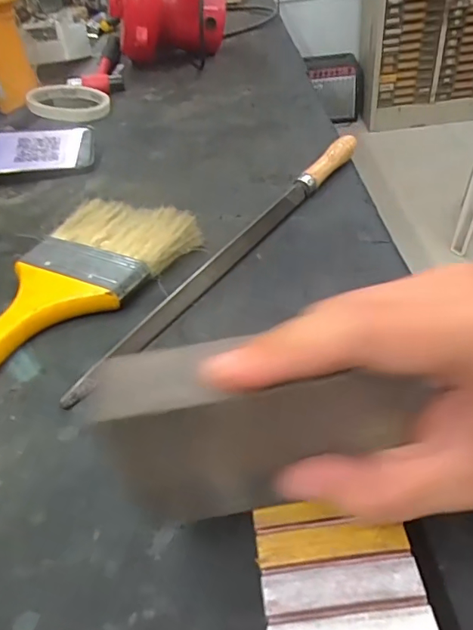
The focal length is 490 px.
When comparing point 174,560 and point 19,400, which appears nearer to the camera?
point 174,560

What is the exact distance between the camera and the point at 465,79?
224.1 centimetres

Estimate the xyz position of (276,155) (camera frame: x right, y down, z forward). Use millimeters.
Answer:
(40, -159, 485)

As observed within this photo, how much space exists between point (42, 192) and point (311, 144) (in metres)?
0.28

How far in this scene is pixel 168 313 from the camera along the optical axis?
31.9cm

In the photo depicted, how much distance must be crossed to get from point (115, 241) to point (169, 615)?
0.836 feet

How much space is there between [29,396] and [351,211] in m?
0.28

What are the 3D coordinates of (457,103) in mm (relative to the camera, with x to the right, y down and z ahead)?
(1046, -1000, 2303)

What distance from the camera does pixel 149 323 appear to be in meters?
0.31

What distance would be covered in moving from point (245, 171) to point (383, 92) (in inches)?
84.28

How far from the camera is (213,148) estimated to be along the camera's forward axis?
1.717ft

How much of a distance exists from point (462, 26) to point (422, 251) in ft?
3.87

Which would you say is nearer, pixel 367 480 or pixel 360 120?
pixel 367 480

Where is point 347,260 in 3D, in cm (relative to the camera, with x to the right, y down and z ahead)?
(8.1, -4.0, 35.4)

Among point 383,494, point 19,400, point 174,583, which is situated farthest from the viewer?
point 19,400

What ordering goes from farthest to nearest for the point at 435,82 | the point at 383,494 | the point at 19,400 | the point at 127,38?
the point at 435,82 > the point at 127,38 > the point at 19,400 > the point at 383,494

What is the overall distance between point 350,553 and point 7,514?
0.16 m

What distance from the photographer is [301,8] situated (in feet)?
7.96

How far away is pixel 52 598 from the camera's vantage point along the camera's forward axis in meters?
0.20

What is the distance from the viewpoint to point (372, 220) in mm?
383

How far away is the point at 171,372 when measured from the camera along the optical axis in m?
0.16

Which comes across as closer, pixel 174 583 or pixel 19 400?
pixel 174 583

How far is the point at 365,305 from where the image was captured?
138 mm
